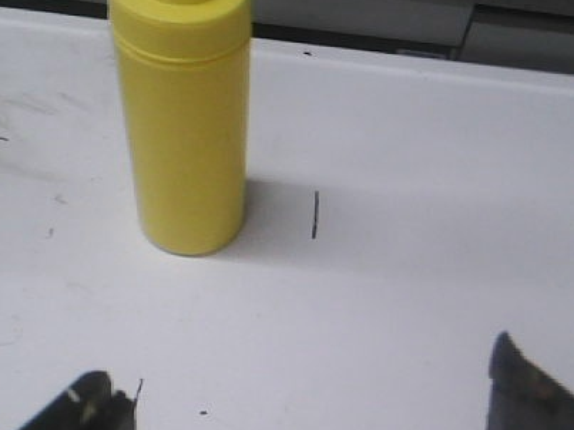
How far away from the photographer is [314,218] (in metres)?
0.433

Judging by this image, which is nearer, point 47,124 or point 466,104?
point 47,124

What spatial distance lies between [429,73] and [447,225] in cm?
14.3

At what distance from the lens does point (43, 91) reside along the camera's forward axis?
481 millimetres

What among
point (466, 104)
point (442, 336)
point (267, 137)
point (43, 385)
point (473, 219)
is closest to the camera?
point (43, 385)

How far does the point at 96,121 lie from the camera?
1.535 ft

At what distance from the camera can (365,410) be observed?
35.7 cm

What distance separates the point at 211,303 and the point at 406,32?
269mm

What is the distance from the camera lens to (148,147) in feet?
1.104

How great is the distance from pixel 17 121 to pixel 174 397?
0.728 ft

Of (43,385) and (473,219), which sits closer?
(43,385)

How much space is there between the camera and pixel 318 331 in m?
0.383

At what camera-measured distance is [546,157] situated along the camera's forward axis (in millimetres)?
484

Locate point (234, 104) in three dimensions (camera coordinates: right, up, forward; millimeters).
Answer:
(-24, 51, 323)

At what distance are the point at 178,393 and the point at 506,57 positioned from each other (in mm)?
360

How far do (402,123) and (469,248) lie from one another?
0.111 metres

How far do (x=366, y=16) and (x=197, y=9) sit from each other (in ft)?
0.857

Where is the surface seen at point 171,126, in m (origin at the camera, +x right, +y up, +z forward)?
(-0.053, 0.041, 0.321)

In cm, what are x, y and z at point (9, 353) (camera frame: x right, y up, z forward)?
(-14.1, -7.1, 35.9)

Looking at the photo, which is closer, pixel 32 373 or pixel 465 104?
pixel 32 373

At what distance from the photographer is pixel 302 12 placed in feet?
1.715

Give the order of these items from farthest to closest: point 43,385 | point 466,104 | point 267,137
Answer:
point 466,104 → point 267,137 → point 43,385

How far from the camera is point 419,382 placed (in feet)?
1.211
